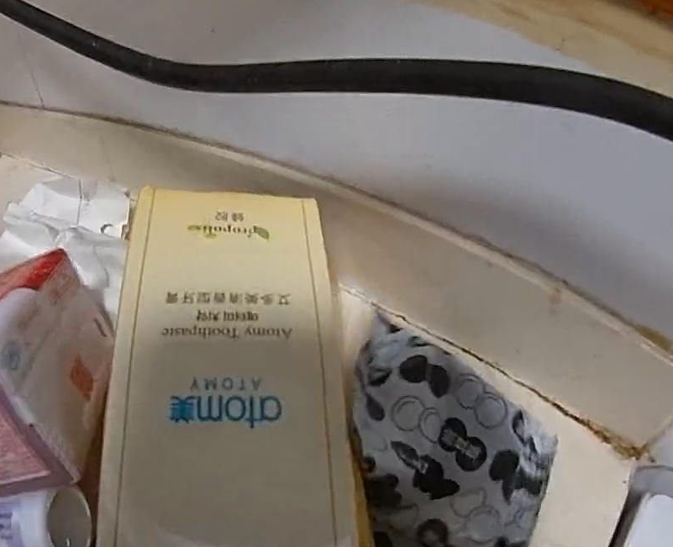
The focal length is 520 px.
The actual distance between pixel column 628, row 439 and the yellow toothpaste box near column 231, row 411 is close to 122 mm.
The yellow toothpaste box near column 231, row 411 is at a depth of 96 mm.
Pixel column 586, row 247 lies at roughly 119 mm from the camera.
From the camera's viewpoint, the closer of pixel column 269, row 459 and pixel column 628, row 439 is pixel column 269, row 459.
